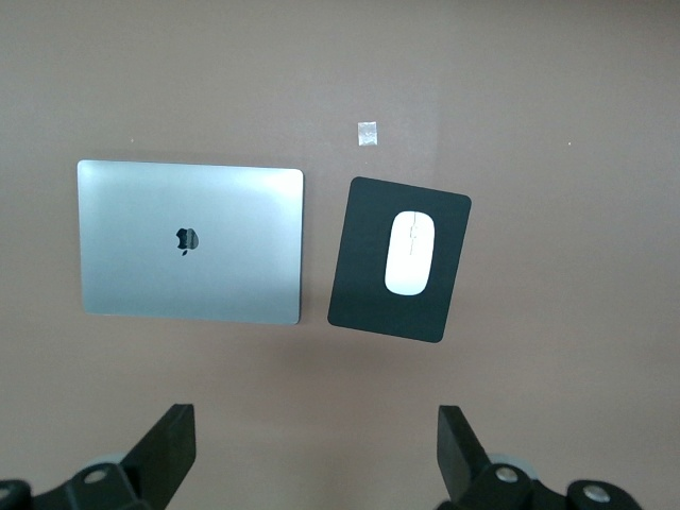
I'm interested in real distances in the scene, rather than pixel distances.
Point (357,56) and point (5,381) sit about 0.68 m from each other.
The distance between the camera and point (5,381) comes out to 0.60 m.
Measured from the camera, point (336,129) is 0.54 m away.
